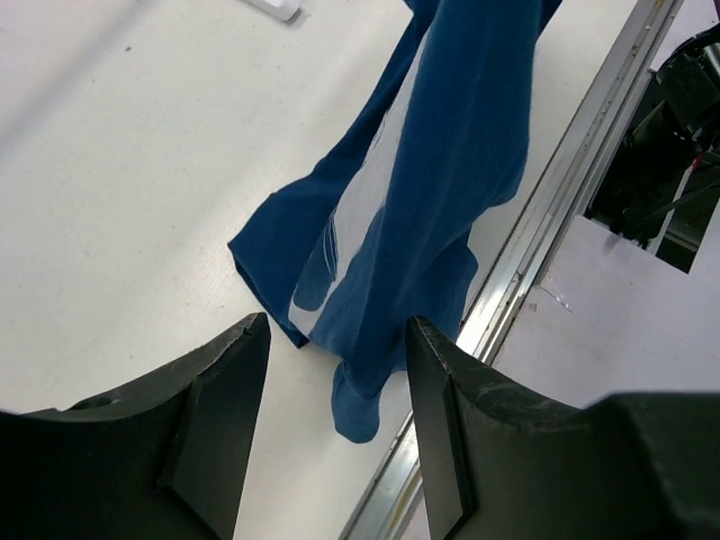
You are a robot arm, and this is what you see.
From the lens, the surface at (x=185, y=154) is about 18.6 inches away.
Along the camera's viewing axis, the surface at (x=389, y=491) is 14.9 inches out.
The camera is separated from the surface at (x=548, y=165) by 18.4 inches.
